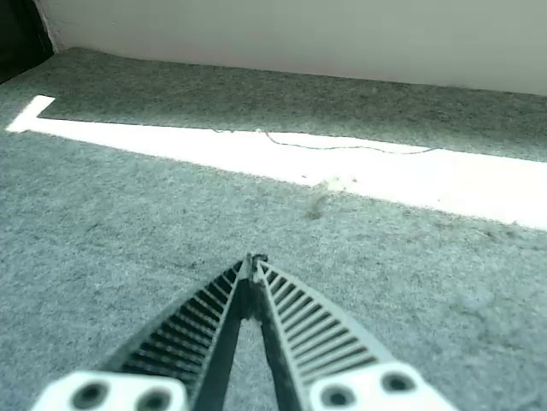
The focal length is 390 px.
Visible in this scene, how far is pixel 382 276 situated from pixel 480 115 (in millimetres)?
228

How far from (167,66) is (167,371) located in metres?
0.47

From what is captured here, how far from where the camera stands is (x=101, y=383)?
2.89 inches

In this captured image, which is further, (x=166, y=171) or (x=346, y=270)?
(x=166, y=171)

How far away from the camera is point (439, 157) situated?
0.33 m

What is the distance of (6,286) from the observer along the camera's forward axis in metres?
0.25

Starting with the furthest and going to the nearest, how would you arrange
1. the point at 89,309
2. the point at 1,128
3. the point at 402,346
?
the point at 1,128
the point at 89,309
the point at 402,346

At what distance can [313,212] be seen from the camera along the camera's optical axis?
0.29 m

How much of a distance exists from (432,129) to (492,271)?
0.535 feet

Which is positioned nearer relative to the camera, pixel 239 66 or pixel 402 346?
pixel 402 346

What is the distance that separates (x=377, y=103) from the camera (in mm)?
399

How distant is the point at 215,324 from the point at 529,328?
19.6 cm

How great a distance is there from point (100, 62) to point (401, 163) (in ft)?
1.34

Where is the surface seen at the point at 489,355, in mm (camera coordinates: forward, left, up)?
(203, -114, -79)

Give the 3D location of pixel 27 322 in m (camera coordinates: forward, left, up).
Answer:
(0.232, 0.148, -0.070)

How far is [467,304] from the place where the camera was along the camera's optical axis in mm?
226

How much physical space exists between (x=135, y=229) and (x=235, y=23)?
0.29m

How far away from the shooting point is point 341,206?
11.43 inches

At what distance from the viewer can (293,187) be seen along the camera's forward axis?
30.9 centimetres

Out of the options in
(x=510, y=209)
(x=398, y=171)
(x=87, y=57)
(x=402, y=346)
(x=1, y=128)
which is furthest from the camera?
(x=87, y=57)

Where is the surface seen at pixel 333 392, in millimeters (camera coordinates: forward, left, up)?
(74, -12, -36)

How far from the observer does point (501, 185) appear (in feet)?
0.98
